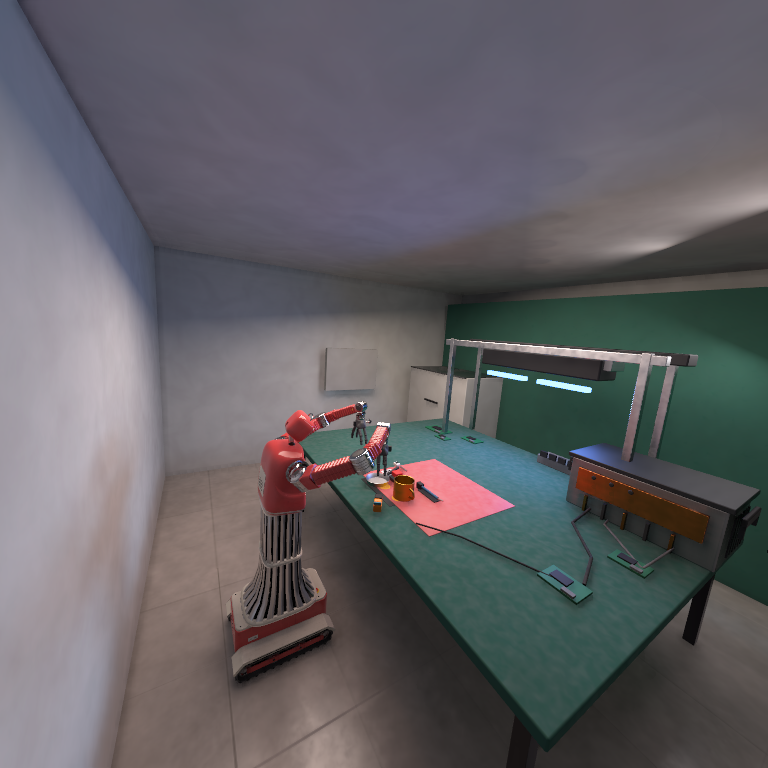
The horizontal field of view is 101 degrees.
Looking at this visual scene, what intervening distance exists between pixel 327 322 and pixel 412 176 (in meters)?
3.076

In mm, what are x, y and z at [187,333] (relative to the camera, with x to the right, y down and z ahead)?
(-2251, -578, 3588)

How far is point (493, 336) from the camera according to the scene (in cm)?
452.9

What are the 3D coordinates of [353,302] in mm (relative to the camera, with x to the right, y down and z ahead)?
(-443, -1185, 4554)

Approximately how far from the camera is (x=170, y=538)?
8.823ft

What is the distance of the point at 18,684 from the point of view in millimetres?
682

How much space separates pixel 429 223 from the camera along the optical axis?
208.5 centimetres

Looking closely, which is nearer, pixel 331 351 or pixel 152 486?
pixel 152 486

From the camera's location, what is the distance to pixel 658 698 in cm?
171.1

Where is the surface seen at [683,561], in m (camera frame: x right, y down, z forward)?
(1.557, 0.923, 1.628)

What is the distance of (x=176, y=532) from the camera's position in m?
2.769

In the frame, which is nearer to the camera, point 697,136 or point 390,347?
point 697,136

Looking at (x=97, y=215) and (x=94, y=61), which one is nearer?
(x=94, y=61)

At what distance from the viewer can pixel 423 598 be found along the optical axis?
1326 millimetres

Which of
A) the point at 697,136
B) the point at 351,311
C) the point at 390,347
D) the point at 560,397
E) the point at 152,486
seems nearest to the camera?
the point at 697,136

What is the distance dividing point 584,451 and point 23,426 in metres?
2.640

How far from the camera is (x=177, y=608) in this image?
2.046 m

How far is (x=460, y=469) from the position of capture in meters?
2.572

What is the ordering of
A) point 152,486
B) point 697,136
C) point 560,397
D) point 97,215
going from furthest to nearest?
1. point 560,397
2. point 152,486
3. point 97,215
4. point 697,136

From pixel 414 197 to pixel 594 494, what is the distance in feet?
6.880

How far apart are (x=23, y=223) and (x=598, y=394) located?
13.582 feet

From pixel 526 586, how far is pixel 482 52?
1889 millimetres

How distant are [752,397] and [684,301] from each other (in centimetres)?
91.7
